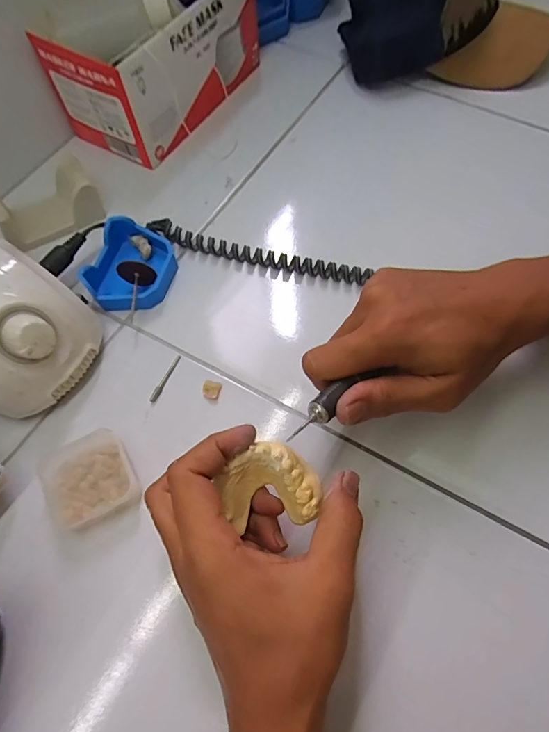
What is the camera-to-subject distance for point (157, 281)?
354 mm

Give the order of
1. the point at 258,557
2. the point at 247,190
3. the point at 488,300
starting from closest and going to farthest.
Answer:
the point at 258,557 < the point at 488,300 < the point at 247,190

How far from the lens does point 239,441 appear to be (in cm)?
22.4

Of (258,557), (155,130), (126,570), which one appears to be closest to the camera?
(258,557)

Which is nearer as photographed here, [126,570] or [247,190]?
[126,570]

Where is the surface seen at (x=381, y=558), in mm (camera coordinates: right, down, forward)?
(72, 131, 248)

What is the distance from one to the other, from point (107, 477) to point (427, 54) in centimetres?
52.7

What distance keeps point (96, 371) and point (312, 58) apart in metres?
0.450

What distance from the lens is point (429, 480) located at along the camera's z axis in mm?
274

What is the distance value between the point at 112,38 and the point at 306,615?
48.6cm

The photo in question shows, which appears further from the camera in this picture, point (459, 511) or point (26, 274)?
point (26, 274)

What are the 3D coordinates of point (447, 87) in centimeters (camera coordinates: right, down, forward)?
(19.2, -29.3, 48.5)

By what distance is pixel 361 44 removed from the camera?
1.605 ft

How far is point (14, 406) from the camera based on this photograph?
0.293 meters

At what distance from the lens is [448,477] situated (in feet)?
0.901

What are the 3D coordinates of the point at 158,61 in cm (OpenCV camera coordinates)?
(-9.3, -24.3, 38.3)

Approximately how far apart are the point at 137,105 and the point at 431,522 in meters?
0.423

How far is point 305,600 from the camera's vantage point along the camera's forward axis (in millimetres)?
171

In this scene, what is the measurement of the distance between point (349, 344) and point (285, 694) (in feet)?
0.593

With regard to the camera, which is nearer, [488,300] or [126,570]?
[488,300]

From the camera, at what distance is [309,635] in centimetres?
16.4

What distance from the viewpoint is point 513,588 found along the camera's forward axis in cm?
23.5
